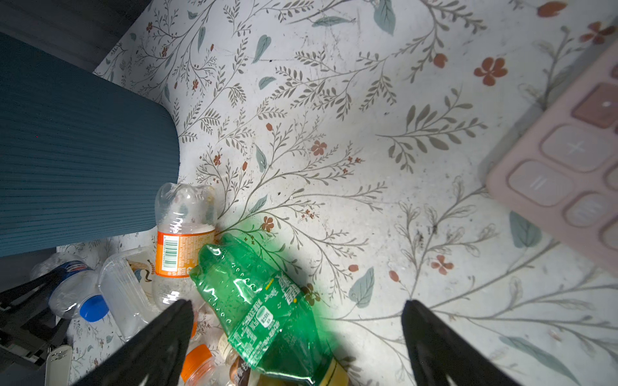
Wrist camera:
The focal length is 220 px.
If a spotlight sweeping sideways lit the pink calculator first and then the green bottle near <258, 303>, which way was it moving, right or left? Left
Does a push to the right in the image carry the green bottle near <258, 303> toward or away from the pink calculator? Toward
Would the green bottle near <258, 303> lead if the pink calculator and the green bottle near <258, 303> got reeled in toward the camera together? No
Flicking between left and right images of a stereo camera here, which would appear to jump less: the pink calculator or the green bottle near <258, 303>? The green bottle
